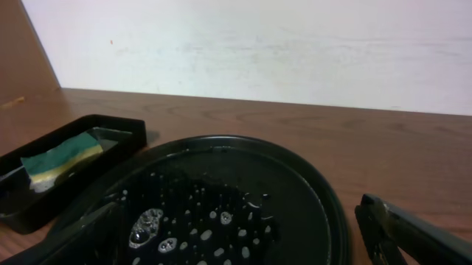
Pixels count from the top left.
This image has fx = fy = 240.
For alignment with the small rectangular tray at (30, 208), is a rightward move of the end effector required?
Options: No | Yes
No
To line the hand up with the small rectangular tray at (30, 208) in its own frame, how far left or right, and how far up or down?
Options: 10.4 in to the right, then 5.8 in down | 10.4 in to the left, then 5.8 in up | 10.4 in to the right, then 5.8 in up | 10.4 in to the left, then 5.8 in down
10.4 in to the left, then 5.8 in down
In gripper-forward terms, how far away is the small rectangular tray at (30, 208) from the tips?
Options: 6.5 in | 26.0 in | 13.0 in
6.5 in
